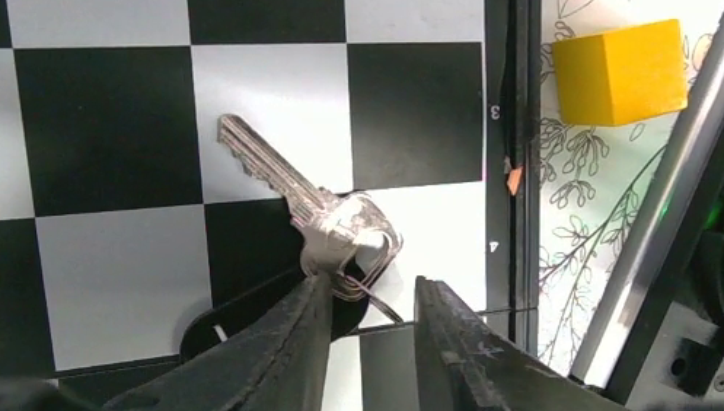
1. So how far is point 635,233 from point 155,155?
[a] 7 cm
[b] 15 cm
b
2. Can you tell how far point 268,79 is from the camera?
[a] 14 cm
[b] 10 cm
a
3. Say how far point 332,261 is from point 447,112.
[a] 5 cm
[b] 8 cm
a
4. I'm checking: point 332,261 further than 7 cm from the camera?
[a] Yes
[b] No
a
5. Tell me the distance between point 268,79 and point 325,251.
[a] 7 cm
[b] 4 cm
b
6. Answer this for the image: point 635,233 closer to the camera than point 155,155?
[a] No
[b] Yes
a
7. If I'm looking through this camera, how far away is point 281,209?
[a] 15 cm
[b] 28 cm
a
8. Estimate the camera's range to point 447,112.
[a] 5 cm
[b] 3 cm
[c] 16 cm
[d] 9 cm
c
